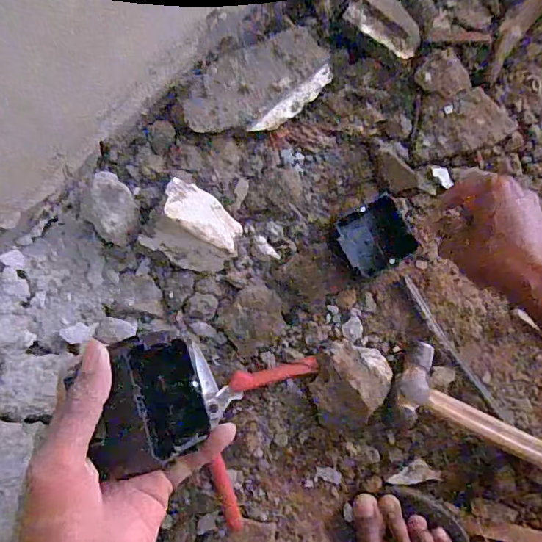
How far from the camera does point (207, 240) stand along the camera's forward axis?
1.500 ft

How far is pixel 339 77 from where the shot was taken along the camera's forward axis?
1.719 feet

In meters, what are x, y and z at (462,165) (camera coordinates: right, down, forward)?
(0.207, -0.114, 0.515)

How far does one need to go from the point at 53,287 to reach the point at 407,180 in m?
0.38

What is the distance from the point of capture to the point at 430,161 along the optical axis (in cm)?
51.2

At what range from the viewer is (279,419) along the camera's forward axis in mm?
481

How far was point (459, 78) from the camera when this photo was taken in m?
0.52

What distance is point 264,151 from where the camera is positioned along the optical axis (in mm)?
500

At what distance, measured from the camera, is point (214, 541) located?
0.46 m

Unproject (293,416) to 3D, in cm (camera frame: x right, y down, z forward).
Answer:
(2.3, 14.8, 48.4)

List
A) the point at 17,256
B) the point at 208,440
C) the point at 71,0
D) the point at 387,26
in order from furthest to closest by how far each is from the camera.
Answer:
the point at 387,26, the point at 17,256, the point at 71,0, the point at 208,440

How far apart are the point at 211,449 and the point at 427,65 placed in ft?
1.48

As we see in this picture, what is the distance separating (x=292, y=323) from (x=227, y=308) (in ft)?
0.23

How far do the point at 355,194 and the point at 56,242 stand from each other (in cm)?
31.3

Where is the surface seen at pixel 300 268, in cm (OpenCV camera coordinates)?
(3.1, -0.3, 50.5)

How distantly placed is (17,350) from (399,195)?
0.40 m

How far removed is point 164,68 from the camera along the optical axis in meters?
0.43

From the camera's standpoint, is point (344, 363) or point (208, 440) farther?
point (344, 363)

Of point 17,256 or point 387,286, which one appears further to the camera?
point 387,286

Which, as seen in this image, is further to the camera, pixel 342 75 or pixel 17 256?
pixel 342 75

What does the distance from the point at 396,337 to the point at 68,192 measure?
1.189ft

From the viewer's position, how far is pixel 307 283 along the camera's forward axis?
0.50 meters

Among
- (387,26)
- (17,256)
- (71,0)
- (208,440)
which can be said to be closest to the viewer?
(208,440)
